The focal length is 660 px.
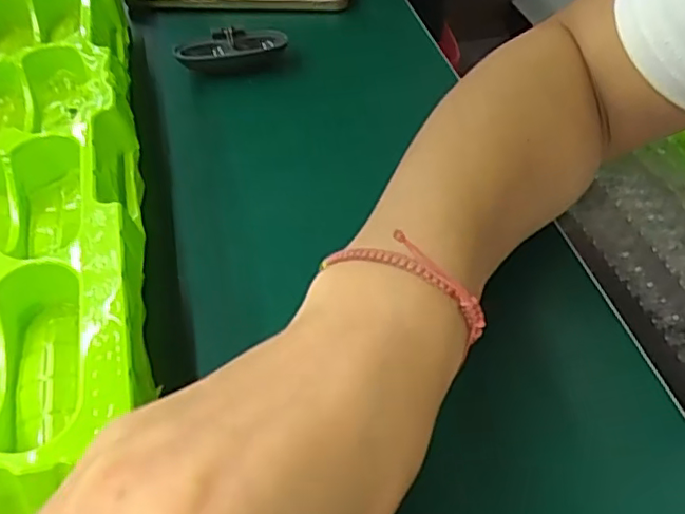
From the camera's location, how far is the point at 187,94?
0.385 metres

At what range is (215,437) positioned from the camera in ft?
0.479

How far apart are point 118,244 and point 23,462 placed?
0.083 meters

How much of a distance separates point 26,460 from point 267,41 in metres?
0.293

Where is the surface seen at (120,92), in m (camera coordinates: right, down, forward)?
(-0.108, -0.080, 0.319)

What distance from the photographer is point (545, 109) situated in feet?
0.871

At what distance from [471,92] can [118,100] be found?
0.543ft

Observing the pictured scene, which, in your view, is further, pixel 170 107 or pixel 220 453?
pixel 170 107

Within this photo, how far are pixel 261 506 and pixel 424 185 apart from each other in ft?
0.424

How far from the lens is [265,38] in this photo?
0.412 meters

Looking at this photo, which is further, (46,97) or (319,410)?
(46,97)

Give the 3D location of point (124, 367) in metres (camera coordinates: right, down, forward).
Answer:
(-0.069, 0.035, 0.207)

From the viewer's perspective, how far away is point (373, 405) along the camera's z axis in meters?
0.160

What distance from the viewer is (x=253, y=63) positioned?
0.403 meters

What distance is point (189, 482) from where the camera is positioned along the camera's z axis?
136 millimetres

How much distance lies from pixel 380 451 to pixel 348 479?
12mm

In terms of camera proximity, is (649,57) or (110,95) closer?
(649,57)

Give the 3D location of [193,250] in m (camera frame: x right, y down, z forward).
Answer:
(-0.070, -0.003, 0.310)

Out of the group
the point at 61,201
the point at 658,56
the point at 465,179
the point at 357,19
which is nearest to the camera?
the point at 465,179

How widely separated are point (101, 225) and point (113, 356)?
5.9 cm

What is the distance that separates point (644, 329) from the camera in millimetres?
929

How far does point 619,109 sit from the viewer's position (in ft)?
0.962

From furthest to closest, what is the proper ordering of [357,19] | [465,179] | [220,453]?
[357,19] > [465,179] > [220,453]
